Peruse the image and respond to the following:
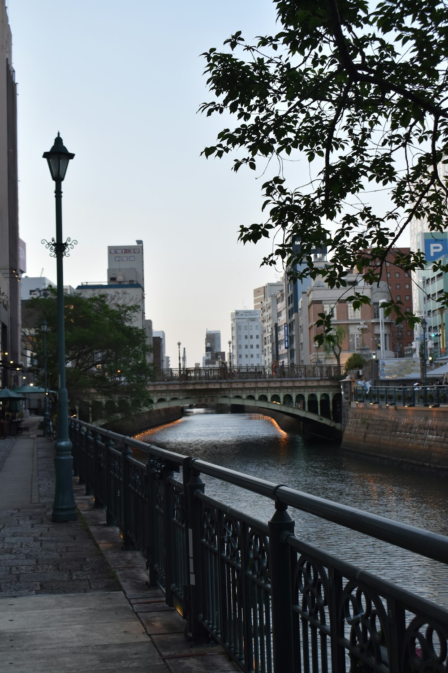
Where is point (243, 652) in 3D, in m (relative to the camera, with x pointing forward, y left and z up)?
(4.14, -0.10, -1.65)

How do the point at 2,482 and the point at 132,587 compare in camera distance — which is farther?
the point at 2,482

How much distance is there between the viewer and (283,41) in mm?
8781

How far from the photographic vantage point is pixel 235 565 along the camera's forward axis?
4012 millimetres

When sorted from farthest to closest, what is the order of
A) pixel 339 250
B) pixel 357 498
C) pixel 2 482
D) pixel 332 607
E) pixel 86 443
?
pixel 357 498 → pixel 2 482 → pixel 86 443 → pixel 339 250 → pixel 332 607

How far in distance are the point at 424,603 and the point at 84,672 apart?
2.74 meters

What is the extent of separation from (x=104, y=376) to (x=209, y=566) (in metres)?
48.6

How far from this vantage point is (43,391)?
42375mm

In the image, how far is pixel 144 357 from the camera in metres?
54.1

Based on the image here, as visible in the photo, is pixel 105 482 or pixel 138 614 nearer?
pixel 138 614

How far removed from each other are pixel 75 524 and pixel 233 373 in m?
52.3

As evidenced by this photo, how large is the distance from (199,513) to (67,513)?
19.4 ft

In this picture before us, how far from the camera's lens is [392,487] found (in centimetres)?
3027

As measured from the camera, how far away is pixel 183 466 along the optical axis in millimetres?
5094

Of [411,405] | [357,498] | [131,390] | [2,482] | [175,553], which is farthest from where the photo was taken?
[131,390]

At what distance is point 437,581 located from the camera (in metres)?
13.9

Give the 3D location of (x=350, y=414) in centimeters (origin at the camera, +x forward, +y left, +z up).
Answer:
(5316, -851, -523)

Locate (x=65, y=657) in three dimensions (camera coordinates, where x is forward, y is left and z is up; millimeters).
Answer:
(4598, 924, -1865)

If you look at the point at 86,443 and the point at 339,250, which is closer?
the point at 339,250

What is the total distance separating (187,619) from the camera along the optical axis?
5047 mm

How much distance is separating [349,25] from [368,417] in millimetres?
41290

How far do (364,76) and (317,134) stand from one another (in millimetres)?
1550

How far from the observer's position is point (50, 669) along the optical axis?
14.4 feet
